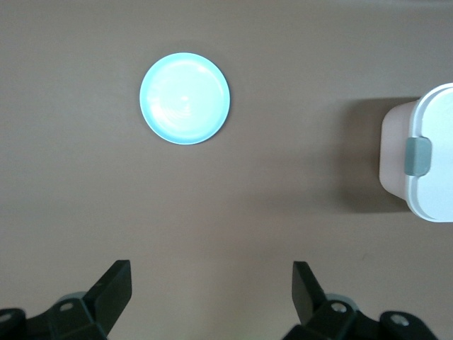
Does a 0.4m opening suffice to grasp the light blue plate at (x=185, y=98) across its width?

yep

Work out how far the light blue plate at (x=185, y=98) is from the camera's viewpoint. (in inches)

22.9in

